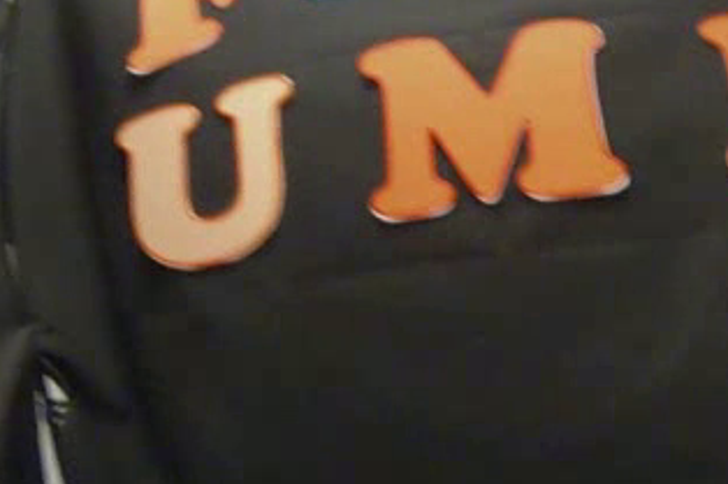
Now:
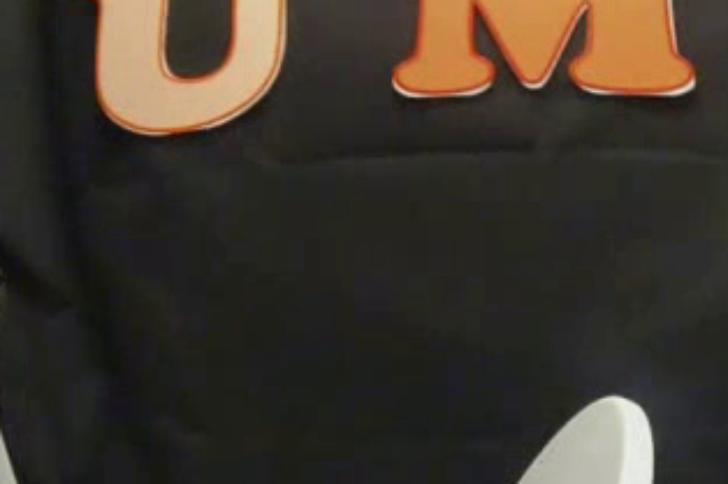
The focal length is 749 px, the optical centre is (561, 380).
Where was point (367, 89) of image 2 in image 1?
[353, 216]
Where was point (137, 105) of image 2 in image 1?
[170, 243]
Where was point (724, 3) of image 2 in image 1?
[647, 99]
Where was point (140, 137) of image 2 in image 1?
[175, 271]
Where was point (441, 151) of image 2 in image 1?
[421, 264]
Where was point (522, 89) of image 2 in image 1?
[481, 204]
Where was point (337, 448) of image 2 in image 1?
out of view
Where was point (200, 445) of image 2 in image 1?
out of view
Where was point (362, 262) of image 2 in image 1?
[369, 363]
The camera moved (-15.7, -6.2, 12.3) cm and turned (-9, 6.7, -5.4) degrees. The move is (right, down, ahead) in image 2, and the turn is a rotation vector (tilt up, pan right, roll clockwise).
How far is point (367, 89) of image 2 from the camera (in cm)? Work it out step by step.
Match in image 1: (353, 216)
Lens distortion: too large to triangulate
Depth ≈ 89.2 cm
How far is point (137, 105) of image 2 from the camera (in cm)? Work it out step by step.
Match in image 1: (170, 243)
Lens distortion: too large to triangulate
Depth ≈ 87.3 cm
